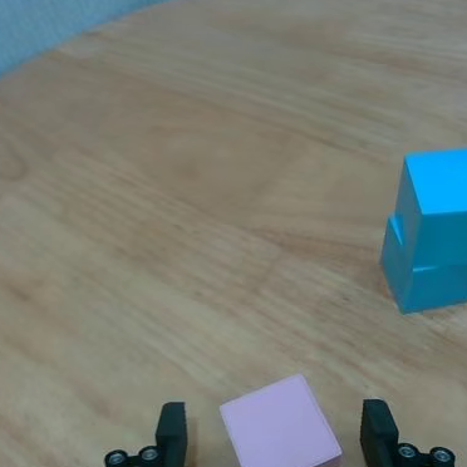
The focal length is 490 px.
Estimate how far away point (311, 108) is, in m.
0.30
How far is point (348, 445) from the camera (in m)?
0.18
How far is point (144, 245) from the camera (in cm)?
25.1
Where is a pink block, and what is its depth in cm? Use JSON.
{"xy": [280, 450], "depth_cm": 15.2}
